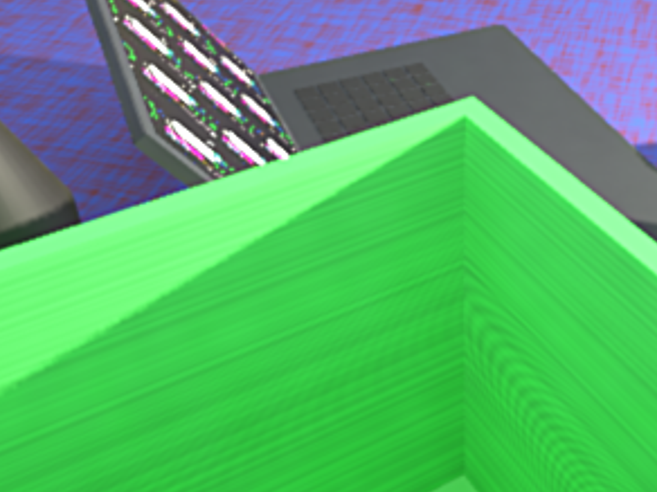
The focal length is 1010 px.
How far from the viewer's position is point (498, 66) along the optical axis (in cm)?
82.7

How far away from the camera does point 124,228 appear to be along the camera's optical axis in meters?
0.342

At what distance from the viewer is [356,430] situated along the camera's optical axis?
457mm

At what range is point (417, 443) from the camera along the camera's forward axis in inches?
19.05

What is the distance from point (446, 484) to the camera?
20.25 inches

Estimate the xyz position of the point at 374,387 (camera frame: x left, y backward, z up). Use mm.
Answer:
(-21, -446, -62)

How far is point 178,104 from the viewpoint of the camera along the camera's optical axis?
0.539 meters

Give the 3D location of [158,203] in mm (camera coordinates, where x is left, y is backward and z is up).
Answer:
(58, -352, 15)

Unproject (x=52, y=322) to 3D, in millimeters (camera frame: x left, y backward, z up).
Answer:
(92, -350, -25)

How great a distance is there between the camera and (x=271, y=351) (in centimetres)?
40.5

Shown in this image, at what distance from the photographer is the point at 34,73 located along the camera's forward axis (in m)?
0.896

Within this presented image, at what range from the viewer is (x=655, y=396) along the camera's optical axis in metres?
0.326
